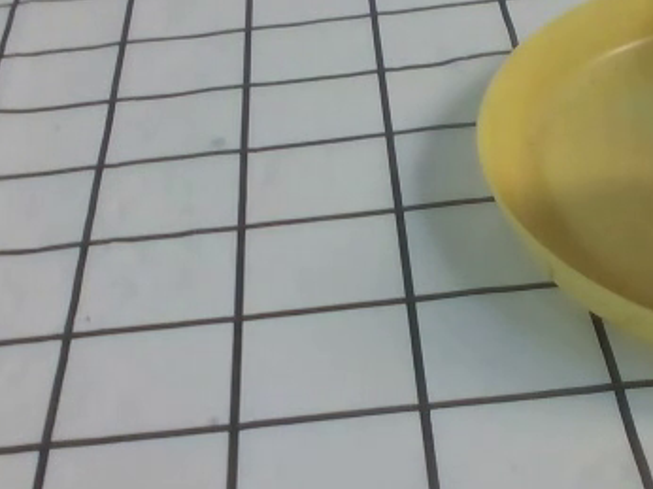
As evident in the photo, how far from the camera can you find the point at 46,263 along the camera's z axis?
0.344 meters

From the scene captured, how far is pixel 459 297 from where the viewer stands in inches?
12.17

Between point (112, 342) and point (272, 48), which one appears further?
point (272, 48)

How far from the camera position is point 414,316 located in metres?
0.306

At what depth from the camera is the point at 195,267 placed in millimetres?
334

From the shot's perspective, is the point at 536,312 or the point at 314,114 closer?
the point at 536,312

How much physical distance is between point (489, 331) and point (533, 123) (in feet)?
0.284

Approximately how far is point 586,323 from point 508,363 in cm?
2.4

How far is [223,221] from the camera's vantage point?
348 millimetres

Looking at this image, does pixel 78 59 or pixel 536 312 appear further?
pixel 78 59

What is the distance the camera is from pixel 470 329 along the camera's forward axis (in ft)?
0.982

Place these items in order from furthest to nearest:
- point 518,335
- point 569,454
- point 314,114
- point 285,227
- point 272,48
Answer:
point 272,48, point 314,114, point 285,227, point 518,335, point 569,454

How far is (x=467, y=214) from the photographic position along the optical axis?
1.099 feet

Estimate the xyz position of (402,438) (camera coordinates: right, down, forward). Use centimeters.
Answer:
(1.9, 4.7, 27.4)

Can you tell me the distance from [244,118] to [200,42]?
0.057 meters

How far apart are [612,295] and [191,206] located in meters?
0.140

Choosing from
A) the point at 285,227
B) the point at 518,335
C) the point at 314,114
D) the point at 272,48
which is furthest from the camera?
the point at 272,48

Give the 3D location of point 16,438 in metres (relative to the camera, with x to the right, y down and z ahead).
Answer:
(-0.079, 0.050, 0.292)

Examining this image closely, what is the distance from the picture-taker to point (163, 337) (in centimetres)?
31.3

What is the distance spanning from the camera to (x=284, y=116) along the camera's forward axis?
0.387m

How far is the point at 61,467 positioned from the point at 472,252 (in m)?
0.126

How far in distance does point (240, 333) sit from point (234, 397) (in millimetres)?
23

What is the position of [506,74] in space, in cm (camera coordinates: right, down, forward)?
(5.6, -5.3, 35.4)
